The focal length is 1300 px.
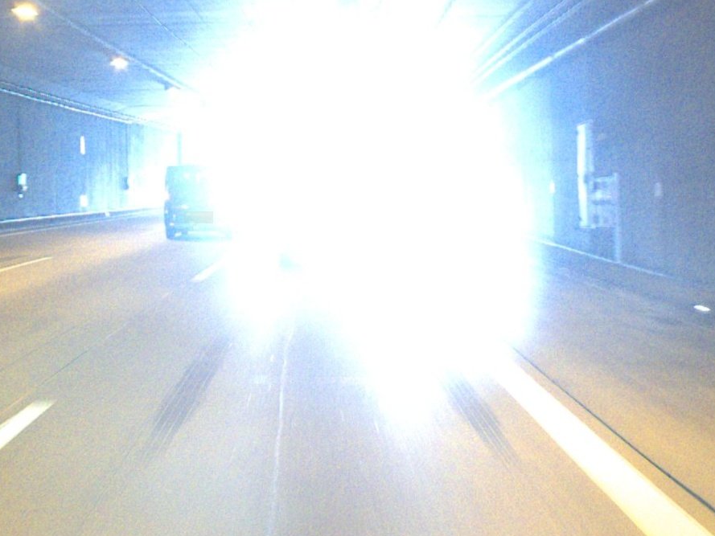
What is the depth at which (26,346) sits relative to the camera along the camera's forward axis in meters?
12.4

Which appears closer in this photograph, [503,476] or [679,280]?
[503,476]

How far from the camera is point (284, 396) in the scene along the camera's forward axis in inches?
379

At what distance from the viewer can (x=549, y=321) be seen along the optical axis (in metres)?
15.3

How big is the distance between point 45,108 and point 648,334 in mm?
37600

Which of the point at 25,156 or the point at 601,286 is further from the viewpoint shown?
the point at 25,156

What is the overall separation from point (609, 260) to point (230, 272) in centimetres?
714

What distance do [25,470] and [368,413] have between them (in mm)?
2751

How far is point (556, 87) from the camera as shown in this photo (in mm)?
29708

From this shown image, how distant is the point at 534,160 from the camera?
110ft

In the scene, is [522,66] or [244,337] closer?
[244,337]

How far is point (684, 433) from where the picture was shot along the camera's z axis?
28.0ft

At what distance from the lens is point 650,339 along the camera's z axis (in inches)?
540

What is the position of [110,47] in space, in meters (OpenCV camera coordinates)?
(-6.32, -5.39, 32.86)

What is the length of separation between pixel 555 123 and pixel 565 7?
6.04m

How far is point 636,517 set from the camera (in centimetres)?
657

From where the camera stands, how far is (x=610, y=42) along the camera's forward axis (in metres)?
23.6

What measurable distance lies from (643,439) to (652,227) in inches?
528

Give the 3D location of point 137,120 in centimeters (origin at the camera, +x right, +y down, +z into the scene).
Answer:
(-1103, -708, 6474)

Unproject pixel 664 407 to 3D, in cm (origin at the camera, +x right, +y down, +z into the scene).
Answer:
(218, 94, 938)

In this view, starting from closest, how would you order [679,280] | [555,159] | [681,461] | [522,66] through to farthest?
[681,461], [679,280], [555,159], [522,66]

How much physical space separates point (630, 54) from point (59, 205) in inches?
1281

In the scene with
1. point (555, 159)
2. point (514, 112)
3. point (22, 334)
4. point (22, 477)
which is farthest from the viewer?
point (514, 112)
